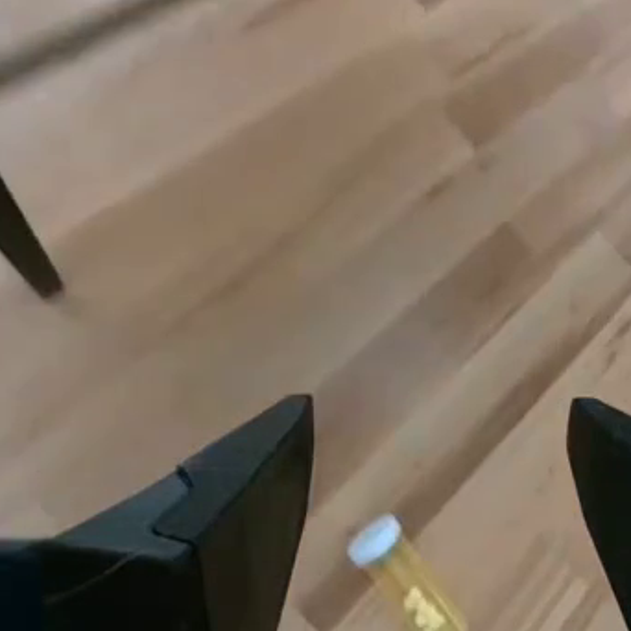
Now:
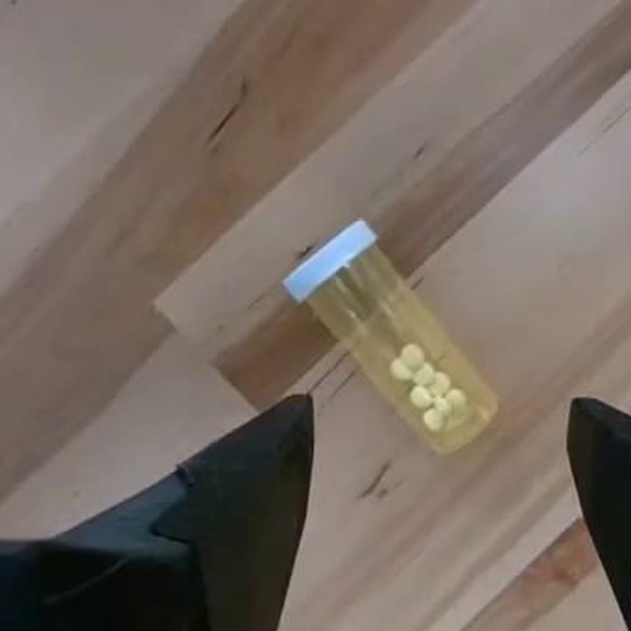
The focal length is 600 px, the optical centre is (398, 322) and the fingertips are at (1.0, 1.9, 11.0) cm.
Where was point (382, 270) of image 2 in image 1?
[402, 539]
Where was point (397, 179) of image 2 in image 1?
[405, 482]
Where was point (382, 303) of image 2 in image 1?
[403, 560]
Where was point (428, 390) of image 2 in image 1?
[424, 615]
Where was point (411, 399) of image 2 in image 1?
[414, 621]
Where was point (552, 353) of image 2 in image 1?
[490, 582]
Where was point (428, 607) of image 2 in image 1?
out of view
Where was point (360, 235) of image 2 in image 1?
[393, 530]
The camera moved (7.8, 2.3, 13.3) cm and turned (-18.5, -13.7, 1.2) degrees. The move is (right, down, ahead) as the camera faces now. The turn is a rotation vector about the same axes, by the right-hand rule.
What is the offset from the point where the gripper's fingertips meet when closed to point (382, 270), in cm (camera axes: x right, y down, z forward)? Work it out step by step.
In image 1: (402, 539)
Lens distortion: small
Corrected for the turn = (402, 539) rotated by (18.5, 13.7, -1.2) degrees = (547, 337)
Parallax in x = 547 - 382 = 165 px
Pixels from centre = 547 - 398 = 149 px
Depth = (focal length · move right - pixels from centre · move ahead) / parallax = (600 · 7.8 - 149 · 13.3) / 165 = (4680 - 1981.7) / 165 = 2698.3 / 165 = 16.4 cm
Right of the camera = (x - centre x) · depth / focal length = (382 - 398) · 16.4 / 600 = -0.4 cm
Down from the camera = (y - centre y) · depth / focal length = (270 - 322) · 16.4 / 600 = -1.4 cm
Offset = (right, down, depth) - fingertips = (-0.4, -1.4, 16.4) - (1.0, 1.9, 11.0) = (-1.4, -3.3, 5.4) cm
If I closed now, would that point be between the fingertips? no
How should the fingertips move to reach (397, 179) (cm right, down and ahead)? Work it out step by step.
In image 1: (405, 482)
Lens distortion: small
Corrected for the turn = (405, 482) rotated by (18.5, 13.7, -1.2) degrees = (552, 284)
Parallax in x = 552 - 397 = 155 px
Pixels from centre = 552 - 398 = 154 px
Depth = (focal length · move right - pixels from centre · move ahead) / parallax = (600 · 7.8 - 154 · 13.3) / 155 = (4680 - 2048.2) / 155 = 2631.8 / 155 = 17.0 cm
Right of the camera = (x - centre x) · depth / focal length = (397 - 398) · 17.0 / 600 = 0.0 cm
Down from the camera = (y - centre y) · depth / focal length = (179 - 322) · 17.0 / 600 = -4.1 cm
Offset = (right, down, depth) - fingertips = (0.0, -4.1, 17.0) - (1.0, 1.9, 11.0) = (-1.0, -6.0, 6.0) cm
If I closed now, would that point be between the fingertips? no
